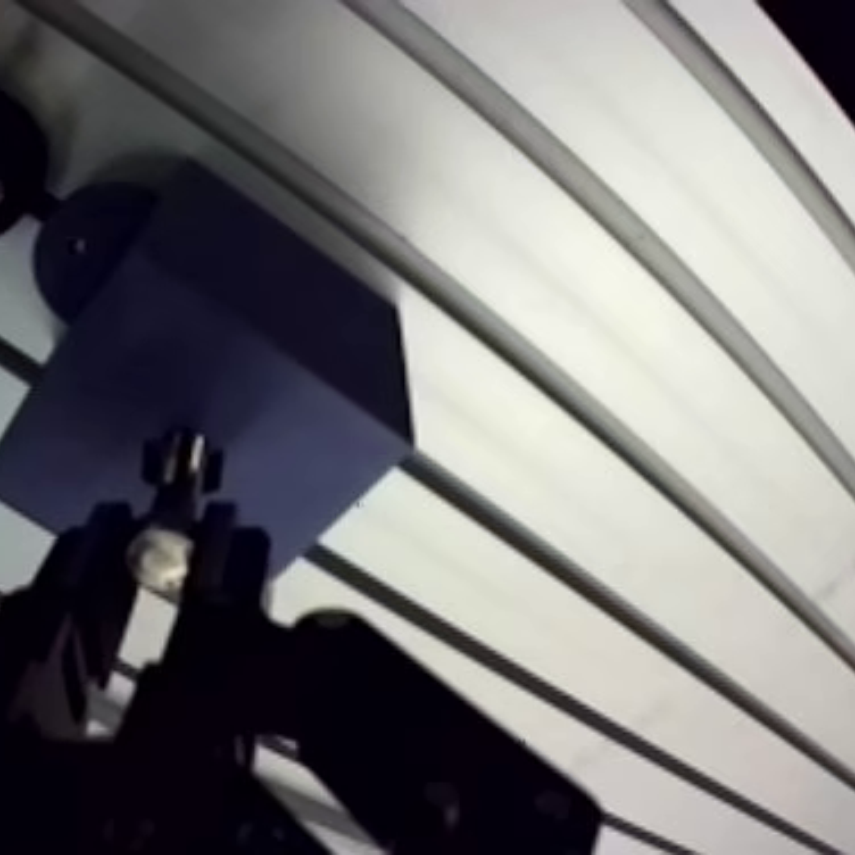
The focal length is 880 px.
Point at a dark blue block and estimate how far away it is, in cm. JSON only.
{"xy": [233, 342], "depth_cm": 17.8}
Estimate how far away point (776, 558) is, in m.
0.30
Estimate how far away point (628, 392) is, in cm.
26.1
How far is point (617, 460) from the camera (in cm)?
27.6
